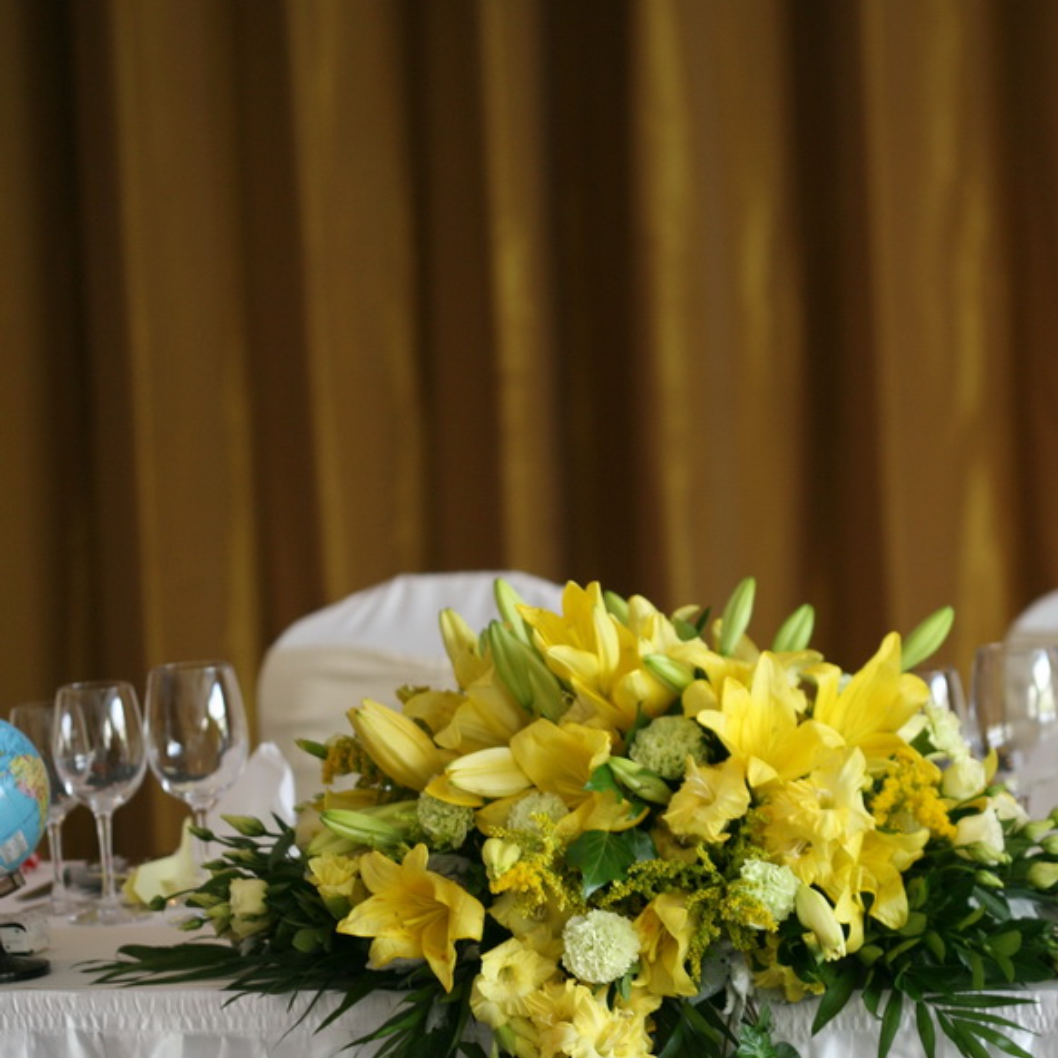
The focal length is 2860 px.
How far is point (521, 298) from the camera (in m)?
4.947
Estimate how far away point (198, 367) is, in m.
5.197
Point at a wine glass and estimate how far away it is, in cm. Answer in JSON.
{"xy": [100, 766], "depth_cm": 271.9}
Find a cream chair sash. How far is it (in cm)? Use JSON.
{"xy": [334, 683], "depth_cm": 378.4}
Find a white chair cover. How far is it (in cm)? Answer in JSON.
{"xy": [371, 652], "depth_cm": 379.8}
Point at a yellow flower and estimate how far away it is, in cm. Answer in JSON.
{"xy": [607, 654], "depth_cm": 227.0}
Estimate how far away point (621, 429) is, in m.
5.072
